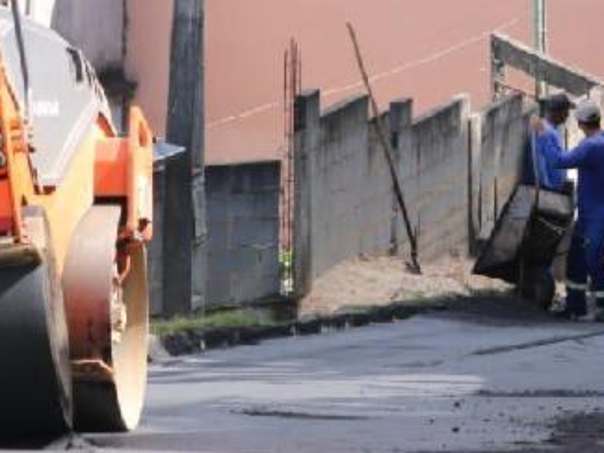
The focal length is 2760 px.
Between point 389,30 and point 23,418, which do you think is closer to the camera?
point 23,418

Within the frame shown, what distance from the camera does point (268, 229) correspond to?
71.6ft

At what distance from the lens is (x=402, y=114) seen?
2404 cm

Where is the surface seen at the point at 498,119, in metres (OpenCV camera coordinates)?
(1.90, -1.03, 26.62)

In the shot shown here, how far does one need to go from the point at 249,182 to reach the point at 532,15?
12.3 m

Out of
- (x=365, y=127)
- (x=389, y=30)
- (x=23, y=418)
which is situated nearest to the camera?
(x=23, y=418)

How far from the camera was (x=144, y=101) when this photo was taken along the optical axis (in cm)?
3678

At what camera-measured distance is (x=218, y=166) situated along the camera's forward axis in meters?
22.0

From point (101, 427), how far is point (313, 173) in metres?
9.73

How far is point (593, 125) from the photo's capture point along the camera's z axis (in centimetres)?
2156

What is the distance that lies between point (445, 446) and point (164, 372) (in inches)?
202

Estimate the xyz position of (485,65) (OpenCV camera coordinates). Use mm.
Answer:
(2364, -2065, 35471)

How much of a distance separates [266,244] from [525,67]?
22.2 ft

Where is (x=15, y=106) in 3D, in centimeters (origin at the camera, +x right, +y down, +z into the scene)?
(-111, -47, 1076)

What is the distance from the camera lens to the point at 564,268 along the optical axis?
23.9m

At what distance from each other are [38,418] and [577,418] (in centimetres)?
397

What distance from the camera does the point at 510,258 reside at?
22.3 m

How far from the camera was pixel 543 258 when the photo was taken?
22.4 meters

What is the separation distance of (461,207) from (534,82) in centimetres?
560

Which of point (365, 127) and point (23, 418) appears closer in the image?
point (23, 418)

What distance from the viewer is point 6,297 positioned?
1060cm

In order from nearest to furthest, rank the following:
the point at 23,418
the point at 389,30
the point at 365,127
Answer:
the point at 23,418 → the point at 365,127 → the point at 389,30
